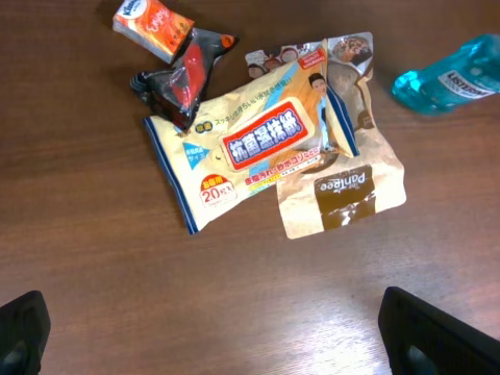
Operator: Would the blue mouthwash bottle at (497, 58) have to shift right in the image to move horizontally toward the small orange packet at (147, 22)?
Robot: No.
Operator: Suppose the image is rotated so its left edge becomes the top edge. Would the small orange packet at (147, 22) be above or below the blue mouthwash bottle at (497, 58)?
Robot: Above.
